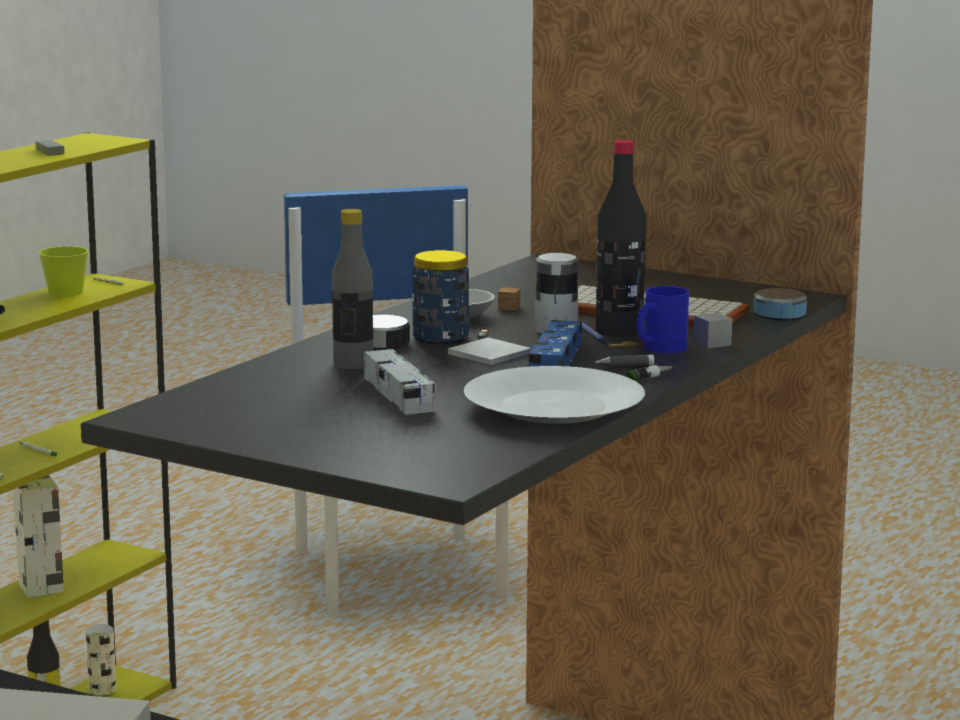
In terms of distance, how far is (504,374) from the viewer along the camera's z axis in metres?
2.933

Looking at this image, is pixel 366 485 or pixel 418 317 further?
pixel 418 317

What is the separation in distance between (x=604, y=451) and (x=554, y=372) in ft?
2.877

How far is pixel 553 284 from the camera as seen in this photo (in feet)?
10.441

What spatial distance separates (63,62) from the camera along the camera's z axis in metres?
7.148

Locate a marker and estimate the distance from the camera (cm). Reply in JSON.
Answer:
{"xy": [647, 372], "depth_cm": 297.9}

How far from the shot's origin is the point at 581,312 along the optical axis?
3.350m

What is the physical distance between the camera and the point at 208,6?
7437 mm

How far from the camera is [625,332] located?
10.542 feet

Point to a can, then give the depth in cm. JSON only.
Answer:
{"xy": [390, 332], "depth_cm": 312.7}

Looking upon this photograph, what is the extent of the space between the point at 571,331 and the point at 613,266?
0.146 meters

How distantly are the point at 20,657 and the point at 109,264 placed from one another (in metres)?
3.439

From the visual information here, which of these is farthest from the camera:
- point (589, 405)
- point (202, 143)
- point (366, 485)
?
point (202, 143)

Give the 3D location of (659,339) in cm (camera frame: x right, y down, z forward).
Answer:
(27.2, -3.1, 312.0)

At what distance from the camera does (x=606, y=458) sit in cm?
380.7

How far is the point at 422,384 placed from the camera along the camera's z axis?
9.222 ft

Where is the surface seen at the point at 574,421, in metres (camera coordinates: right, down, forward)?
(0.127, 0.083, 2.772)

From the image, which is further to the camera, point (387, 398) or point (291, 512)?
point (291, 512)

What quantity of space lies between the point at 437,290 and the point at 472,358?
13.0cm
